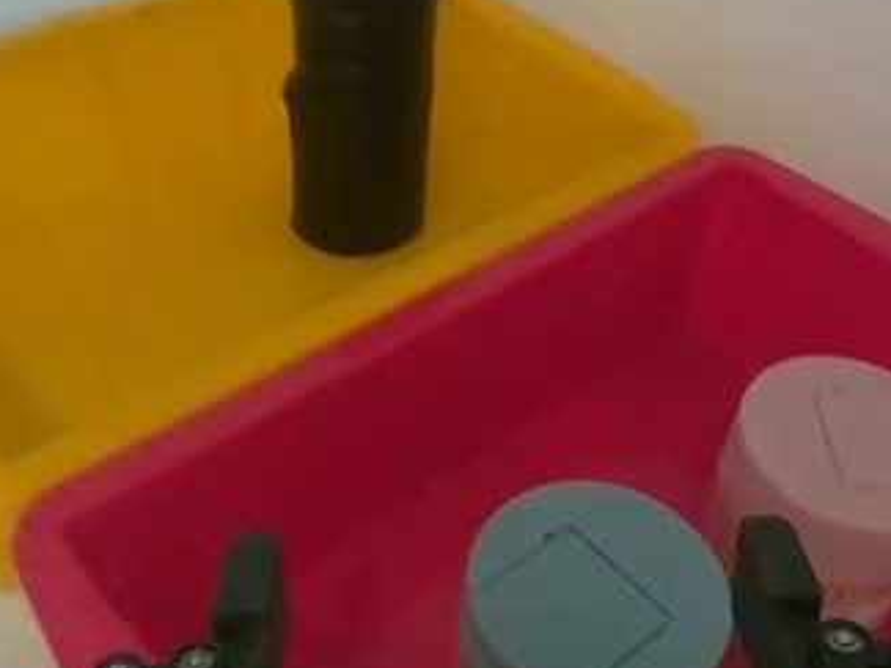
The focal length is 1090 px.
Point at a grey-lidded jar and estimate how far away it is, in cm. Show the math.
Position in the image: (595, 622)
Edges: (465, 580), (718, 665)
Apparent span = √((718 − 465)² + (665 − 580)²) = 267 px
Real span ≈ 4.7 cm
Depth = focal length × real span / apparent span = 1090 × 4.7 / 267 = 19.2 cm
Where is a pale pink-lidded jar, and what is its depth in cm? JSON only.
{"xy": [842, 468], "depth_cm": 22.8}
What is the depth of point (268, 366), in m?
0.26
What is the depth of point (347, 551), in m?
0.29
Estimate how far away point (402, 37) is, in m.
0.33
